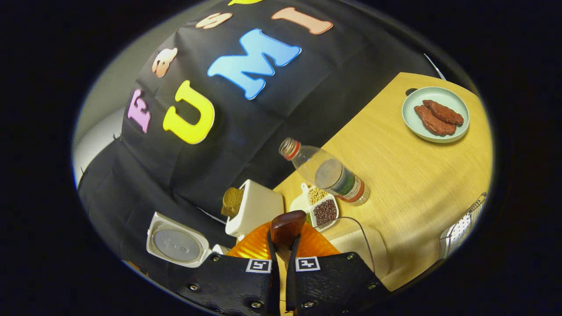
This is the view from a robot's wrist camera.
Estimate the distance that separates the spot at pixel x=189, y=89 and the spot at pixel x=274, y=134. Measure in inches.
20.4 inches.
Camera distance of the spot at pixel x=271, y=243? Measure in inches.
3.7 inches.
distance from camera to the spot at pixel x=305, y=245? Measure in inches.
3.5 inches.
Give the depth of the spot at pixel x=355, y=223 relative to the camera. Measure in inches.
9.6 inches.
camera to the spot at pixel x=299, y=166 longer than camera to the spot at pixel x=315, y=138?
Nope.
